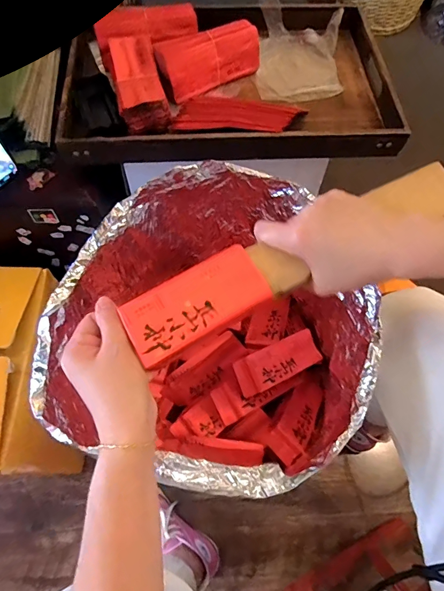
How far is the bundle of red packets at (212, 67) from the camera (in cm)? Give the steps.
Edges: (158, 68), (259, 40)
Physical size ≈ 15.8 cm
Size in pixels = √((259 − 158)² + (68 − 40)²) = 105 px
Focal length ≈ 380 px
Depth = focal length × physical size ÷ size in pixels = 380 × 15.8 ÷ 105 = 57.2 cm
